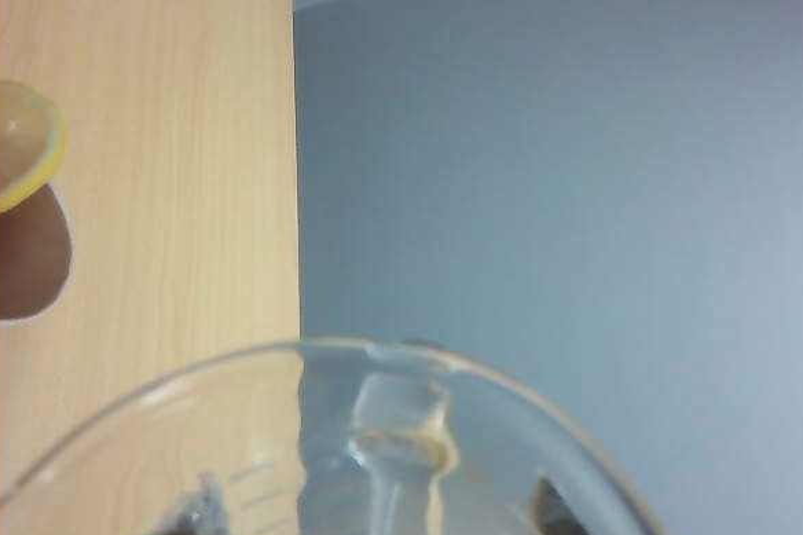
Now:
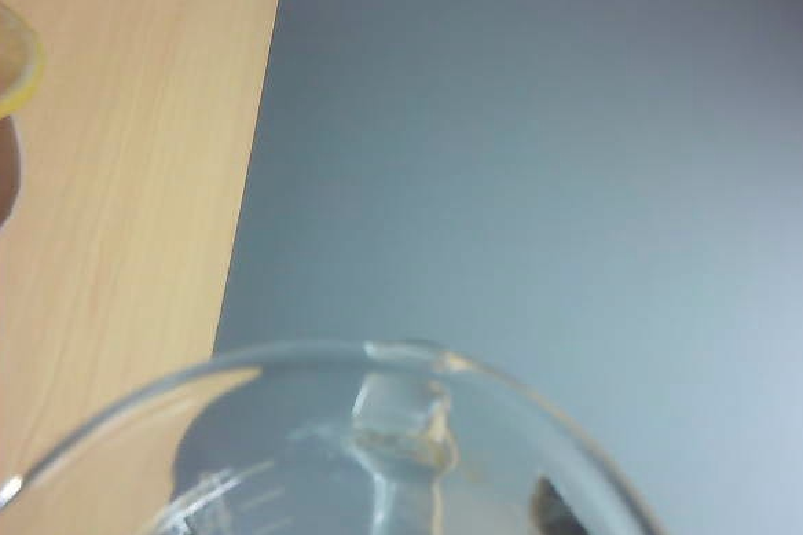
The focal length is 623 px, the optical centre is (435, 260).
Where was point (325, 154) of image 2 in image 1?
[374, 162]
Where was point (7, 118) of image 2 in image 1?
[45, 187]
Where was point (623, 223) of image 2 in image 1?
[688, 163]
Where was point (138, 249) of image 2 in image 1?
[207, 288]
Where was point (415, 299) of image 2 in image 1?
[490, 284]
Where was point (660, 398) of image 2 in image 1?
[765, 335]
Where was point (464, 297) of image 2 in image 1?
[538, 273]
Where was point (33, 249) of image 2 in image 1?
[110, 306]
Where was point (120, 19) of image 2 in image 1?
[145, 76]
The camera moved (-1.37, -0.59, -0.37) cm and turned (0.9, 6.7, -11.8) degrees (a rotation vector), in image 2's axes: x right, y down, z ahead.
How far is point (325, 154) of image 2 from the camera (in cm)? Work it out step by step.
Same point in image 1: (374, 162)
Lens distortion: small
With the camera's turn undone = (374, 162) rotated by (-0.9, -6.7, 11.8) degrees = (321, 152)
Disparity in x = 321 - 325 = -4 px, too small to triangulate
Depth ~ 200.7 cm
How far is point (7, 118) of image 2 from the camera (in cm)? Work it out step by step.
Same point in image 1: (45, 187)
Lens distortion: small
With the camera's turn undone = (45, 187) rotated by (-0.9, -6.7, 11.8) degrees = (-38, 99)
Disparity in x = -38 - 7 = -45 px
Pixels from centre = -38 - 435 = -473 px
Depth = (focal length * move right - pixels from centre * move ahead) / disparity = (623 * (-1.37) - (-473) * (-0.37)) / (-45) = (-853.51 - 175.01) / (-45) = -1028.52 / (-45) = 22.9 cm
